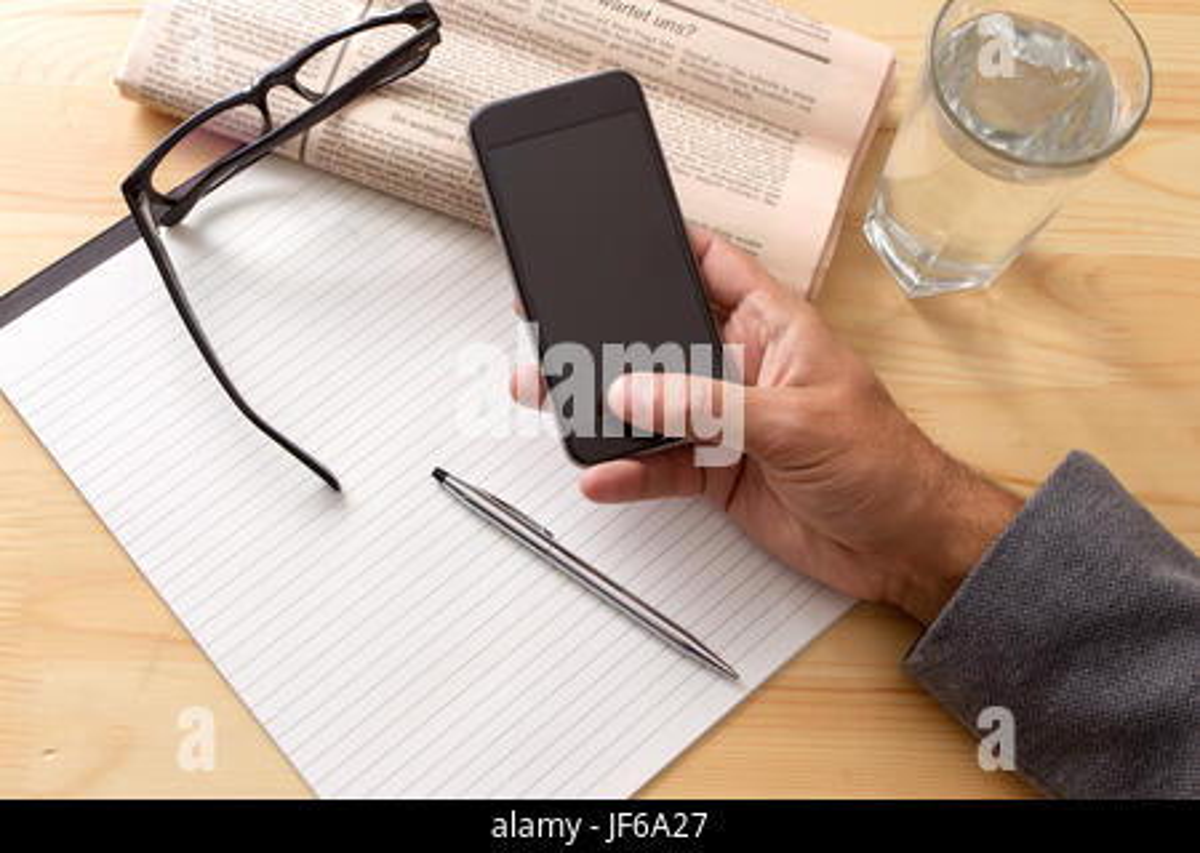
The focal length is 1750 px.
what is distance of the eyeglass temple arm near <212, 355> to the camera
0.643 meters
I want to know how far the ballpoint pen near <577, 569> is from the camera.
0.648 meters
If I'm looking through this camera, how far away is point <950, 547>?
0.647 meters
